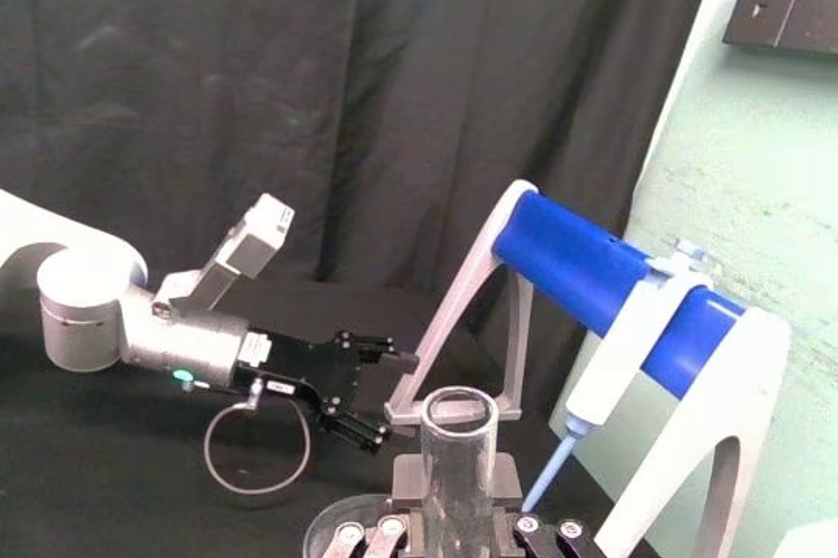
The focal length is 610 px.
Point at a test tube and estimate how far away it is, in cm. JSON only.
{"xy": [459, 412], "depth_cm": 15.7}
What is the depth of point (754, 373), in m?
0.366
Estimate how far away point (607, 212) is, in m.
1.023
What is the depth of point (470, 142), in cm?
94.8
